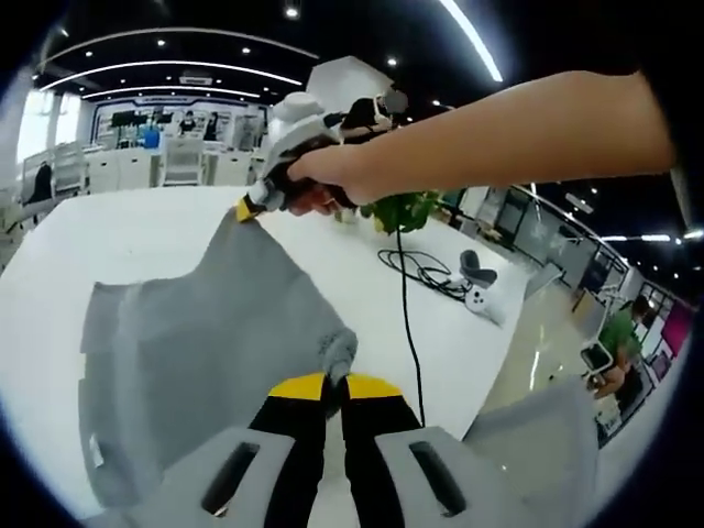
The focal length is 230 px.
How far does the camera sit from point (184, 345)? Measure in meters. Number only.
0.230
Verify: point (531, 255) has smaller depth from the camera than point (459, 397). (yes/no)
no
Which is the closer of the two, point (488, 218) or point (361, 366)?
point (361, 366)
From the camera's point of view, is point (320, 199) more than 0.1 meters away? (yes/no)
yes
